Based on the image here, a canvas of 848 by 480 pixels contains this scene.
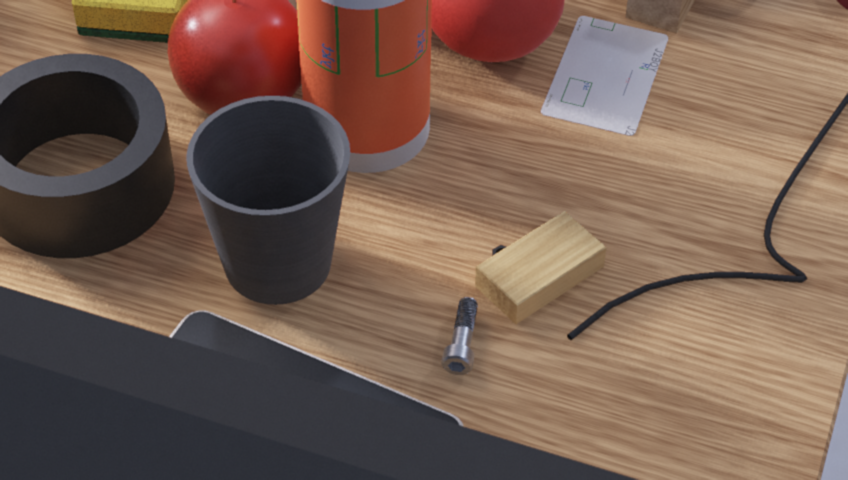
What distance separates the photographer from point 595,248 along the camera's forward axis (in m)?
0.89

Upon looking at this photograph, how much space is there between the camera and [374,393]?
838mm

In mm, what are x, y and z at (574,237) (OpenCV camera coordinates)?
(77, -1, 892)

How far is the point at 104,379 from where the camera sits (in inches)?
17.20

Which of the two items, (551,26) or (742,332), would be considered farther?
(551,26)

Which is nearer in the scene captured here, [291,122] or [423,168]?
[291,122]

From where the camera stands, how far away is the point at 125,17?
995 millimetres

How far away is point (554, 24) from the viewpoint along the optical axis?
973 millimetres

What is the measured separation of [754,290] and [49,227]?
0.36 m

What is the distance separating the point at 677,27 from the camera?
1.01 metres

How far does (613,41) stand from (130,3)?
10.97 inches

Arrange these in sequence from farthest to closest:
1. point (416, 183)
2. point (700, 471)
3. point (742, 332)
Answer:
point (416, 183) > point (742, 332) > point (700, 471)

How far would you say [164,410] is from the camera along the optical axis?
0.43m

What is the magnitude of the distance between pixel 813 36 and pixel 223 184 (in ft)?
1.21

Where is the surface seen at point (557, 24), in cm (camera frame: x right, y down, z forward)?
(7.8, -12.6, 102.1)

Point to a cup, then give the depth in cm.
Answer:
(271, 175), 89.3 cm

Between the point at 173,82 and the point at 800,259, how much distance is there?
0.36 metres

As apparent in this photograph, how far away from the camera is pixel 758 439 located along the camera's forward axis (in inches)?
32.80
